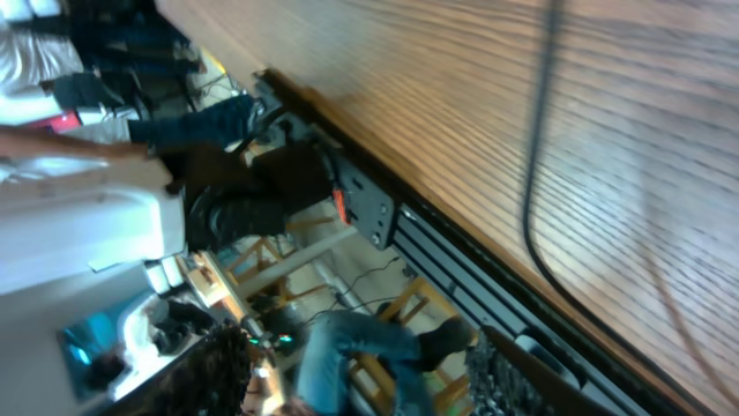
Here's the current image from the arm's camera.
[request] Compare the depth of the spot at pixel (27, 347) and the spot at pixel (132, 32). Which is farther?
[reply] the spot at pixel (132, 32)
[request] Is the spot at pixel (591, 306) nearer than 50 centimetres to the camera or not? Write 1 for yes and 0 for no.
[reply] 1
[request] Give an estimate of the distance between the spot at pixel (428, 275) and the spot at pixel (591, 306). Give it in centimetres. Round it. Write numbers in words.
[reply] thirteen centimetres
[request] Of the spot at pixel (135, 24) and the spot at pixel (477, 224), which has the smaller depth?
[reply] the spot at pixel (477, 224)
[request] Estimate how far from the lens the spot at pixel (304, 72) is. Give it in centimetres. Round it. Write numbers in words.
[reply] thirty-eight centimetres
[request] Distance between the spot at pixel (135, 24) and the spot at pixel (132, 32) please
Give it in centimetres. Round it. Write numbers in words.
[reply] eight centimetres
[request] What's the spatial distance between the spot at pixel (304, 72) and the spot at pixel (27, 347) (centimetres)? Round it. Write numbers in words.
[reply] three hundred twelve centimetres
